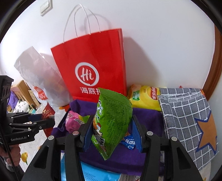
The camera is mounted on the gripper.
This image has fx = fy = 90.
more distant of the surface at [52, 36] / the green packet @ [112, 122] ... surface at [52, 36]
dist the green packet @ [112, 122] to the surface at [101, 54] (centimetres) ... 16.7
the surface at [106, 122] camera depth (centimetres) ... 8.2
